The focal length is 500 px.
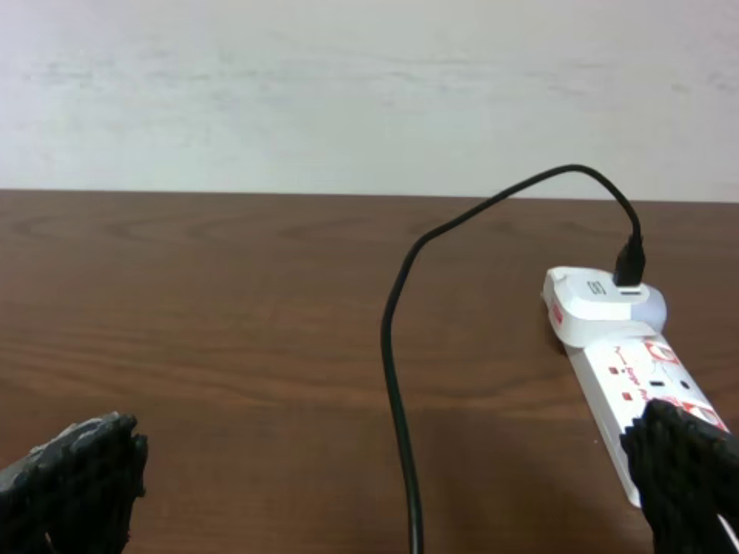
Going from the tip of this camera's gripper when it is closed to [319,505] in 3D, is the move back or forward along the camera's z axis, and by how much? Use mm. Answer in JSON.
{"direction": "forward", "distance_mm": 166}

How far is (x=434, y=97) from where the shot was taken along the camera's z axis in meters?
0.55

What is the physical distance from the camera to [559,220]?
0.54 meters

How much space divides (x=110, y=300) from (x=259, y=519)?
26.1cm

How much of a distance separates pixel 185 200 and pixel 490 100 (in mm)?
375

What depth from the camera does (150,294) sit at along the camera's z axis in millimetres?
433

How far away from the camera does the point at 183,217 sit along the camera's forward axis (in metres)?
0.57

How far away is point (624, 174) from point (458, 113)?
214mm

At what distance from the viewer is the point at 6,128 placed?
59.5 centimetres

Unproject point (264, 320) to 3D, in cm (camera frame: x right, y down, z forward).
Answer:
(-8.4, 3.5, 39.8)

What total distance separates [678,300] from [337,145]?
0.38 m

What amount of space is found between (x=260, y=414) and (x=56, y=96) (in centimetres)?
49.0

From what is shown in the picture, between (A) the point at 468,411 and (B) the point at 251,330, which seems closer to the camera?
(A) the point at 468,411

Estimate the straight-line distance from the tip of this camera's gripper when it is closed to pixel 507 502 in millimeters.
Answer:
197

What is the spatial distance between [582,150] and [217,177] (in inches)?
17.12

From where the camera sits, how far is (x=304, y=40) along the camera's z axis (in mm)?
529

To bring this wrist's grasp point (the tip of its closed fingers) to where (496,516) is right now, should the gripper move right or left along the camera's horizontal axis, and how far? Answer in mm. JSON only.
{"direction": "right", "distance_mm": 65}

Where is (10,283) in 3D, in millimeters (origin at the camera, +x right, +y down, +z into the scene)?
(-329, 6, 454)

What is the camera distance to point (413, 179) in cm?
60.2

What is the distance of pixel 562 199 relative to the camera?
1.907 feet

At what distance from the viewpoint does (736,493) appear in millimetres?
68

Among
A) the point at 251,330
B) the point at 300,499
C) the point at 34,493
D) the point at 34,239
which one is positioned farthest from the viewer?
the point at 34,239

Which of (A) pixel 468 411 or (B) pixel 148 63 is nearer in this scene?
(A) pixel 468 411

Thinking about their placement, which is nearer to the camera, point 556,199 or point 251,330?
point 251,330

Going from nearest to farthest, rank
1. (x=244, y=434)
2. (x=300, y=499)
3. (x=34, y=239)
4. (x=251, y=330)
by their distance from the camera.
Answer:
(x=300, y=499) < (x=244, y=434) < (x=251, y=330) < (x=34, y=239)

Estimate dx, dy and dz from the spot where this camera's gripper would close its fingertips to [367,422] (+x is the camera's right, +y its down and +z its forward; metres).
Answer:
(-0.001, 0.055, 0.212)

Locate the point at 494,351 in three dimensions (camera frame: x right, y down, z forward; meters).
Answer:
(0.090, 0.054, 0.360)
